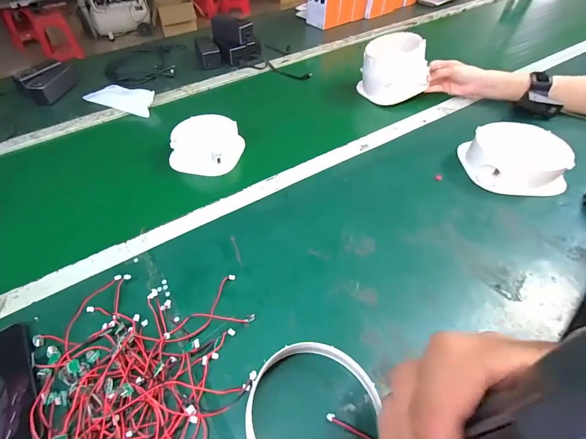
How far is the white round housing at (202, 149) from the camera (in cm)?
60.6
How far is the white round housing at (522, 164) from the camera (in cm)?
51.0
